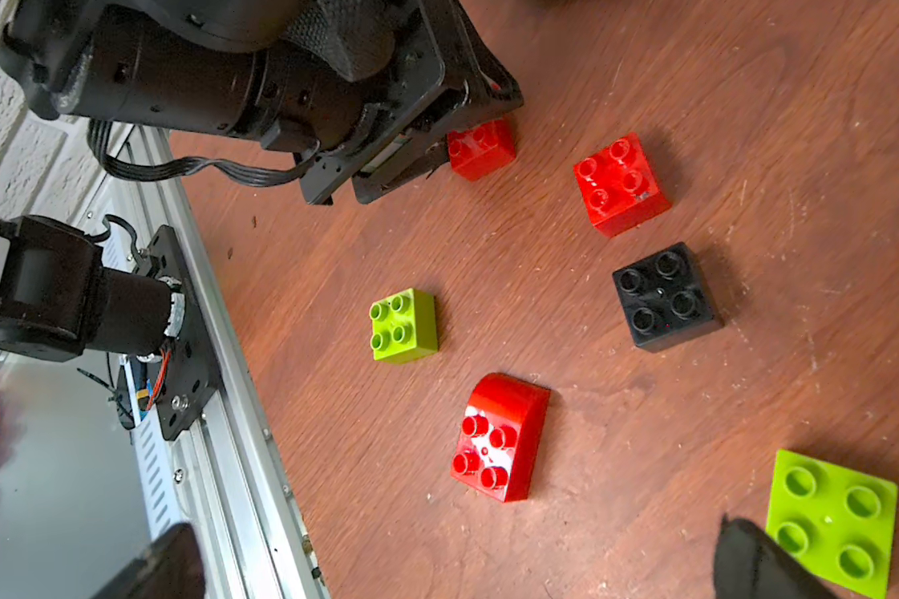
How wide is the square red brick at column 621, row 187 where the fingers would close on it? Roughly 3.1cm.
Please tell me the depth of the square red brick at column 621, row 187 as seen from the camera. I'd say 23.5cm.
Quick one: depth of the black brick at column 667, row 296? I'd say 21.3cm.
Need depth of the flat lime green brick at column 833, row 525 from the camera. Close to 16.3cm.
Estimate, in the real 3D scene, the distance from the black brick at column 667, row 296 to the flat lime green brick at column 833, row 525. It comes to 8.4cm.
